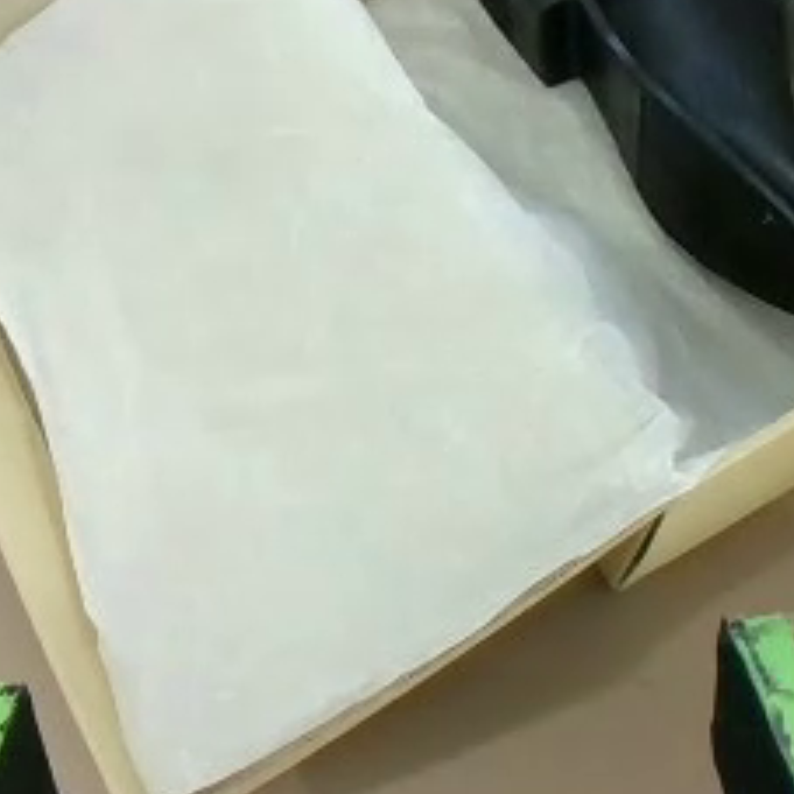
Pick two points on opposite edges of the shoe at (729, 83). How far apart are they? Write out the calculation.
Physical span ≈ 8.7 cm
Opposite edges: (629, 166), (786, 37)
Span in the image = sqrt((786 - 629)^2 + (166 - 37)^2) = 203 px
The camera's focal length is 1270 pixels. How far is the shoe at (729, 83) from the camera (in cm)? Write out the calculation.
Depth = focal length * physical span / span in the image = 1270 * 8.7 / 203 = 54.4 cm
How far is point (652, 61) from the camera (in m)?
0.51
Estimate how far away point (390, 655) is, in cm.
39.9
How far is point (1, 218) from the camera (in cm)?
52.5
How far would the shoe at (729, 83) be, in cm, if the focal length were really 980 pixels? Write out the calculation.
Depth = focal length * physical span / span in the image = 980 * 8.7 / 203 = 42.0 cm
